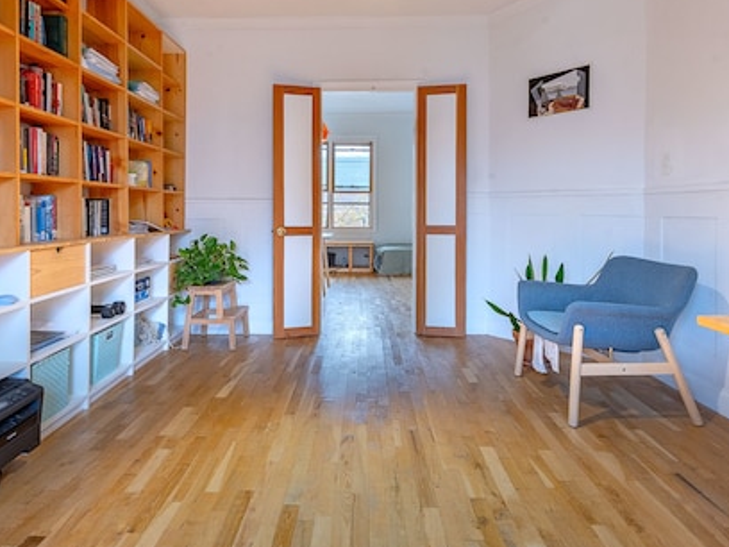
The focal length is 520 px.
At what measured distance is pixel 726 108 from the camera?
2.56 meters

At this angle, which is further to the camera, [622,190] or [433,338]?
[433,338]

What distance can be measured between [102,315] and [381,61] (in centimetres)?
288

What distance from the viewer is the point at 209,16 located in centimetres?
409

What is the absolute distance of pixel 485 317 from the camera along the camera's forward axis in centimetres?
437

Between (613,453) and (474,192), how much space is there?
2.51 meters

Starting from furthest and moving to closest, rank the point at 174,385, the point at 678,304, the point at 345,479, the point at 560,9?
the point at 560,9 → the point at 174,385 → the point at 678,304 → the point at 345,479

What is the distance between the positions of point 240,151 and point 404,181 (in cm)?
497

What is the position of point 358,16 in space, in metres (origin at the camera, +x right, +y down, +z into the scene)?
(-0.05, -2.10, 4.12)

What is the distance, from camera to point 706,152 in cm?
272

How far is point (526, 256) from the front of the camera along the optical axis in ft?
13.3

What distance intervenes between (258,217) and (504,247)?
2046mm

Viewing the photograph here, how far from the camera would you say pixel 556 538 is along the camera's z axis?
1.66 metres

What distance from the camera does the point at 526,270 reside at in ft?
12.9

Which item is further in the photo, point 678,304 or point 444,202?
point 444,202

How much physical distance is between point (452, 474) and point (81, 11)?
2.85 m

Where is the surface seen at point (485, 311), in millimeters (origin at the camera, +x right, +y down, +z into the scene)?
(999, 311, 4369)

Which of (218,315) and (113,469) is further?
(218,315)

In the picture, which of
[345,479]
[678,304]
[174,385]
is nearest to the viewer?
[345,479]

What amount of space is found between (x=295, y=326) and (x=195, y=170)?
155 cm

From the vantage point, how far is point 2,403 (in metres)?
1.86

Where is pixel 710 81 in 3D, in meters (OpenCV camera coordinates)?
(1.78, -0.99, 2.65)

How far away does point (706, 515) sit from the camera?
70.6 inches
